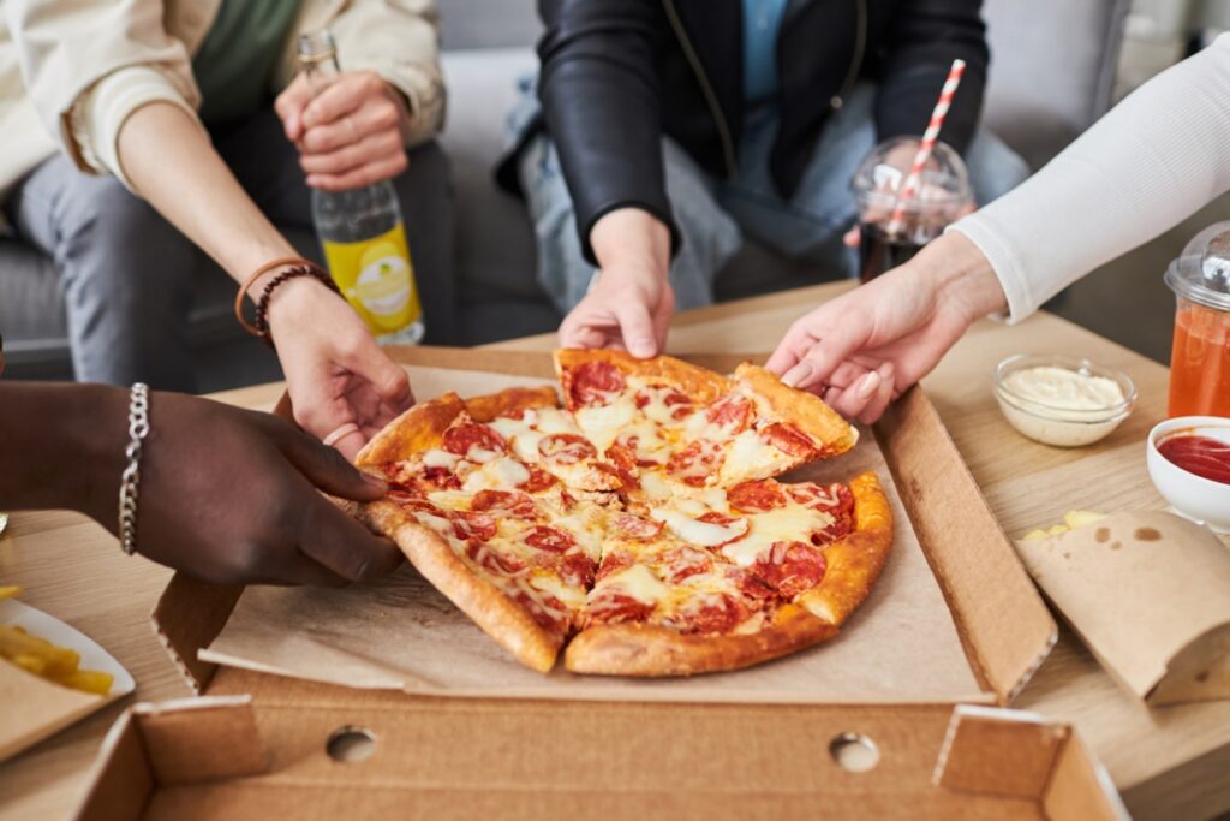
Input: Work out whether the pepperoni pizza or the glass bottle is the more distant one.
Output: The farther one is the glass bottle.
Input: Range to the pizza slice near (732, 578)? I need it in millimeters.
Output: About 614 mm from the camera.
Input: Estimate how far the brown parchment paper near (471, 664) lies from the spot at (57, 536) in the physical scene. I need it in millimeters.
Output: About 234 mm.
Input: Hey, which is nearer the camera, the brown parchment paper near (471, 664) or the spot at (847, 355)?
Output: The closer one is the brown parchment paper near (471, 664).
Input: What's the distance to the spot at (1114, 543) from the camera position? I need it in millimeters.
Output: I'd estimate 598 mm.
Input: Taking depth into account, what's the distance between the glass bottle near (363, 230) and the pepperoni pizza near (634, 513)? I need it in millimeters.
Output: They're about 431 mm apart.
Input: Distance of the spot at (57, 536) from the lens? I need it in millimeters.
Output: About 671 mm from the camera.
